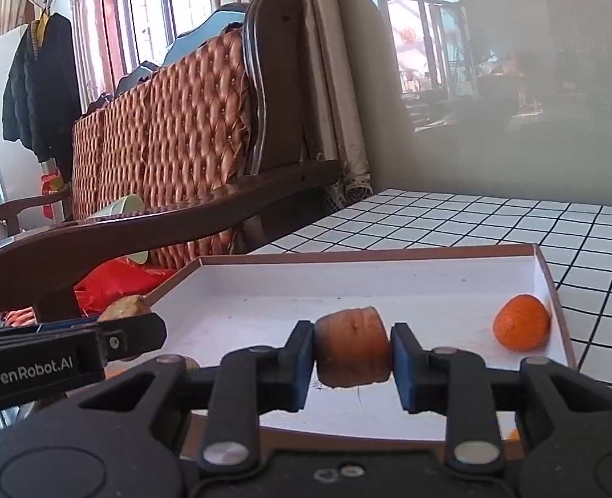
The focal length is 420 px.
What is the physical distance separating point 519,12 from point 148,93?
92.3 cm

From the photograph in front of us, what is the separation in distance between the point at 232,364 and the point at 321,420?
6.97 inches

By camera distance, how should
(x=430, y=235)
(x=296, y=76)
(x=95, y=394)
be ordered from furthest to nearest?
(x=296, y=76)
(x=430, y=235)
(x=95, y=394)

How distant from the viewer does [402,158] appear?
73.1 centimetres

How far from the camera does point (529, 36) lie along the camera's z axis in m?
0.483

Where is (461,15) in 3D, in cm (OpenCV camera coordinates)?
(22.9, -35.5, 54.6)

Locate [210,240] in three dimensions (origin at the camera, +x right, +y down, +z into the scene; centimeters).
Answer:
(-17.8, -1.5, 77.7)

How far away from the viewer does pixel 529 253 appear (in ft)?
1.016

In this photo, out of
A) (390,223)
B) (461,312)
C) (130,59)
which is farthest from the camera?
(130,59)

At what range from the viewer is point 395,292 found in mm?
367

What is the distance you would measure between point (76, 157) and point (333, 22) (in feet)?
4.952

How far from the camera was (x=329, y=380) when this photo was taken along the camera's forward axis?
125 millimetres

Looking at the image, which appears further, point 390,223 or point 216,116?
point 216,116

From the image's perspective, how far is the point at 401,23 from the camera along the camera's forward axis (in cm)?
62.8

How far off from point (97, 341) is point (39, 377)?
0.031 m

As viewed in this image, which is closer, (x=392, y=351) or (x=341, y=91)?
(x=392, y=351)

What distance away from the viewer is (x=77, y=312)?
49.2 cm

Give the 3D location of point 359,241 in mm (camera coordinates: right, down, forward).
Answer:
(66, -9, 526)

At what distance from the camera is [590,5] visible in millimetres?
398

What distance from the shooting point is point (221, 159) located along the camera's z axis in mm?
743

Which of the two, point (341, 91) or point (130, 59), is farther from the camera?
point (130, 59)

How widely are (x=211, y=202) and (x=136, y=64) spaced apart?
5.307 ft

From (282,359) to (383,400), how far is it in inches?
6.71
